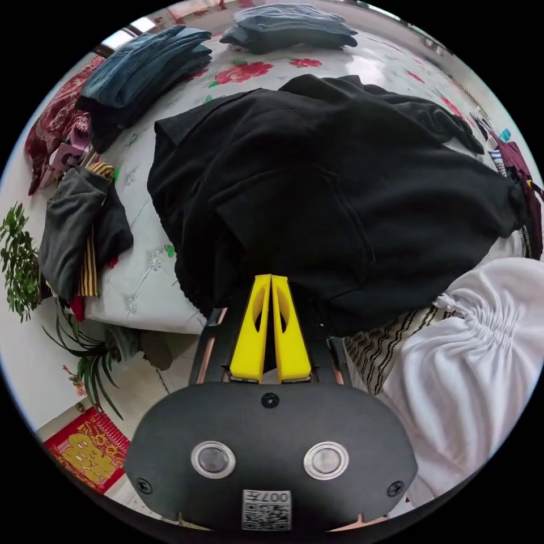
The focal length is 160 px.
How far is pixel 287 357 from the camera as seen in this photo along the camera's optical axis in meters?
0.07

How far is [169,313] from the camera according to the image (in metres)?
0.22

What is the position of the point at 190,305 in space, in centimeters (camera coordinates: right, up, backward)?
(-12.4, -4.4, -20.9)

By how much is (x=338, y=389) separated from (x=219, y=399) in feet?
0.14

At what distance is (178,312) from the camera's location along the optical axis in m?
0.21

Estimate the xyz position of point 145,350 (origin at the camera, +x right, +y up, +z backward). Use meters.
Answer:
(-0.785, -0.454, -0.703)

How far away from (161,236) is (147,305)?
0.12 meters

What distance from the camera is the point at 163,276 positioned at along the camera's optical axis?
21.1 centimetres

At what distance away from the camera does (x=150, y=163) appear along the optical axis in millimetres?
205

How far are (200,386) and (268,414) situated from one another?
0.03 meters

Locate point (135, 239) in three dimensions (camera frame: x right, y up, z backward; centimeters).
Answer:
(-25.4, 6.4, -21.9)

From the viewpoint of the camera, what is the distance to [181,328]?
0.23 meters

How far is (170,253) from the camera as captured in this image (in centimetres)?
21.0

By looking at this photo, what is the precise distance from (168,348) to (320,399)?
39.73 inches

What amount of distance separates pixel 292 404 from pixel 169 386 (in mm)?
1918

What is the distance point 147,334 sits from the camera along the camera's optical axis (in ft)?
2.32

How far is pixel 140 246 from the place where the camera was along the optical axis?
0.714 ft

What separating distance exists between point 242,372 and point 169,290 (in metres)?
0.21
